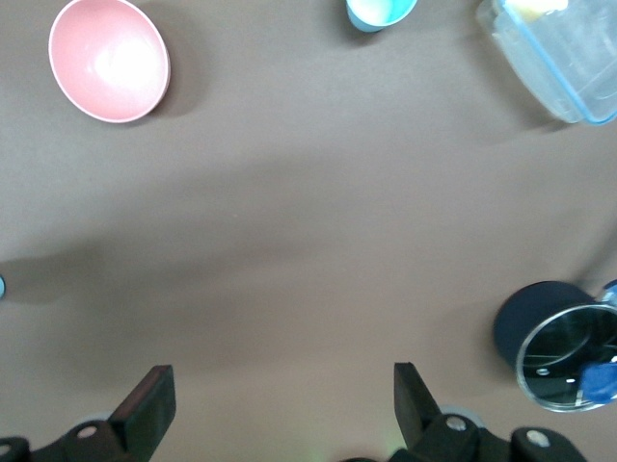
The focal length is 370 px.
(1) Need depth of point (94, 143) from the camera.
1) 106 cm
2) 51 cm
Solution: 2
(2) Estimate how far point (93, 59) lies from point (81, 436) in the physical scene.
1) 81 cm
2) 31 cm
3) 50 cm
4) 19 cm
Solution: 3
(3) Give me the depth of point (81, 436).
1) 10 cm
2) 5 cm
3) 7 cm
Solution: 1
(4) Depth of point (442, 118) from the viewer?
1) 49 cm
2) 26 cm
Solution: 1
